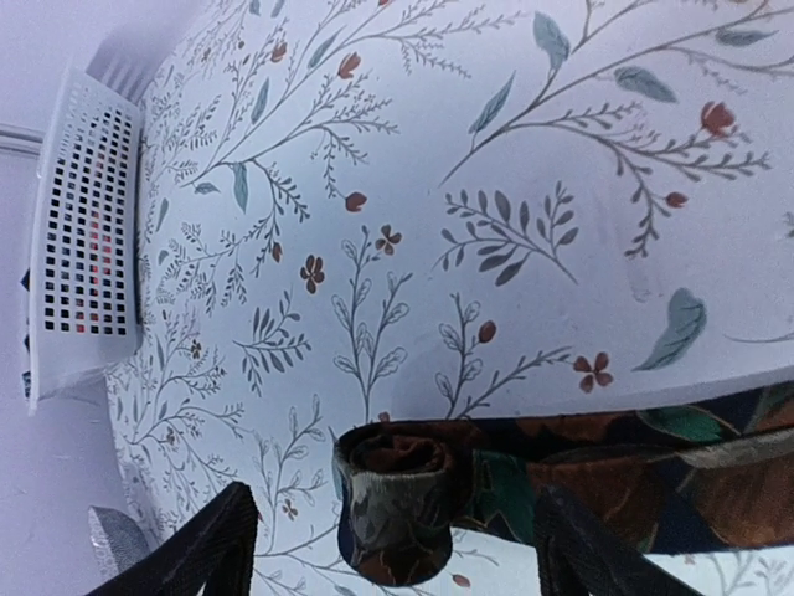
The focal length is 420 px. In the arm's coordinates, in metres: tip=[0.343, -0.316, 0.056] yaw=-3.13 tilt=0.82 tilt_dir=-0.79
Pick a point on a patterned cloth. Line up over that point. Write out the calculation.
Patterned cloth: at (682, 478)
Where the gripper would land: (427, 489)
Gap right in the picture ≈ 0.065 m
Gap up in the picture ≈ 0.000 m
Picture right, in the arm's axes = (cos(yaw), sin(yaw)) = (cos(-3.13), sin(-3.13)) = (-1.000, -0.012)
Picture up, in the arm's axes = (-sin(yaw), cos(yaw)) = (0.012, -1.000)
Move = gap right × picture right + gap up × picture up = 0.065 × (-1.000, -0.012) + 0.000 × (0.012, -1.000) = (-0.065, -0.001) m
New position = tip + move = (0.343, -0.316) + (-0.065, -0.001) = (0.278, -0.317) m
Length of the move = √((-0.065)² + (-0.001)²) = 0.065 m
Lined up already (within 0.02 m)? 0.065 ≥ 0.02, so no
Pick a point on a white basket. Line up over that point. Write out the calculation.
White basket: at (83, 325)
Where the gripper would land: (427, 489)
Gap right in the picture ≈ -0.305 m
Gap up in the picture ≈ 0.046 m
Picture right, in the arm's axes = (cos(yaw), sin(yaw)) = (cos(-3.13), sin(-3.13)) = (-1.000, -0.012)
Picture up, in the arm's axes = (-sin(yaw), cos(yaw)) = (0.012, -1.000)
Move = gap right × picture right + gap up × picture up = -0.305 × (-1.000, -0.012) + 0.046 × (0.012, -1.000) = (0.306, -0.042) m
New position = tip + move = (0.343, -0.316) + (0.306, -0.042) = (0.649, -0.358) m
Length of the move = √(0.306² + (-0.042)²) = 0.309 m
Lined up already (within 0.02 m)? 0.309 ≥ 0.02, so no
